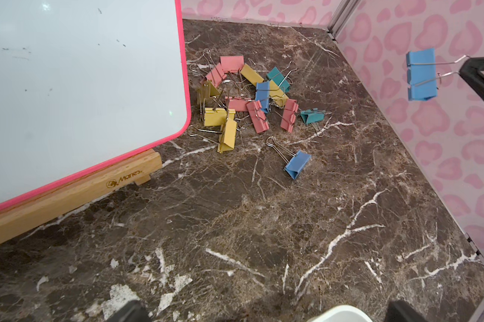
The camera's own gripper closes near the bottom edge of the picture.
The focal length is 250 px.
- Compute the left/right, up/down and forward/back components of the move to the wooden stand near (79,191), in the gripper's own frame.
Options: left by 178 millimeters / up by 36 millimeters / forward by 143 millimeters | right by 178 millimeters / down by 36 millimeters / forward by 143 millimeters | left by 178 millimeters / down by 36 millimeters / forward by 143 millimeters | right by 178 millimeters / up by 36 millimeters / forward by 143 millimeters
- left by 178 millimeters / down by 36 millimeters / forward by 143 millimeters
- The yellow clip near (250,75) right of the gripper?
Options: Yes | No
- No
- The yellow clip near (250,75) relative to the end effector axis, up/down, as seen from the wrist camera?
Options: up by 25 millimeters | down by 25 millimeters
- up by 25 millimeters
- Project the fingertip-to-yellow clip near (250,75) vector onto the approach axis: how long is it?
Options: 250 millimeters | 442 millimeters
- 442 millimeters
